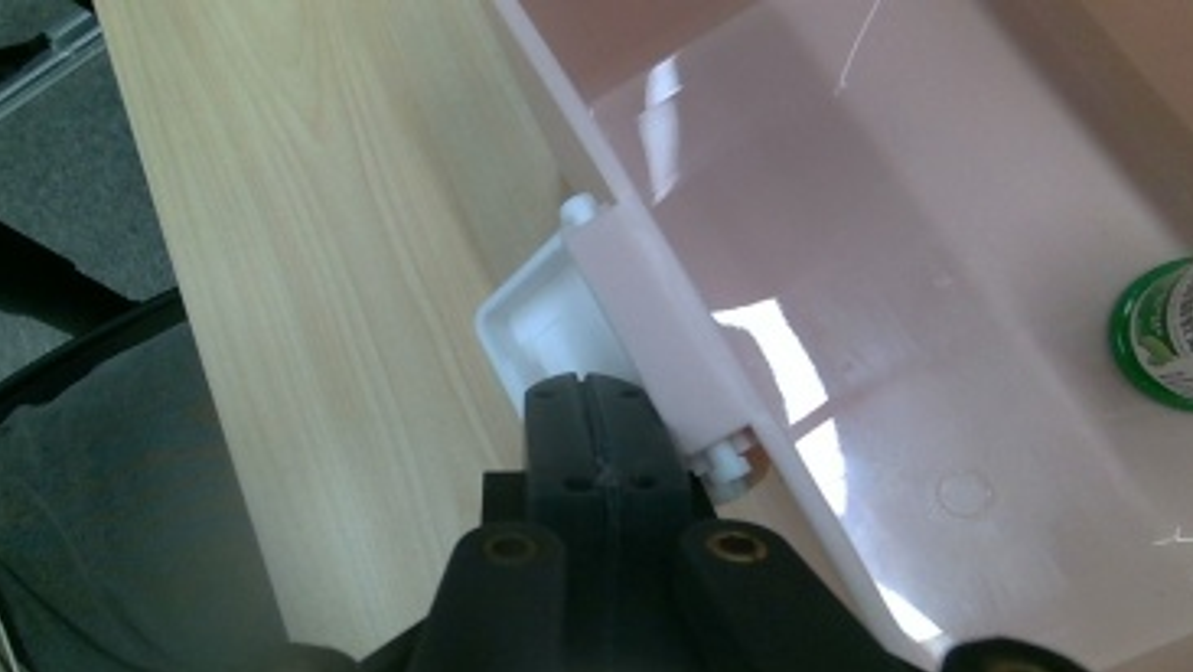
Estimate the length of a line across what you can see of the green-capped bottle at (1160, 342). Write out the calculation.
True size ≈ 3.5 cm
Edge pixels: (1160, 265), (1160, 402)
Size in the image = 402 - 265 = 137 px
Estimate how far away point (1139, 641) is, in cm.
17.4
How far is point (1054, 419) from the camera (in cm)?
18.4
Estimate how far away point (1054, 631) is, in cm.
17.9
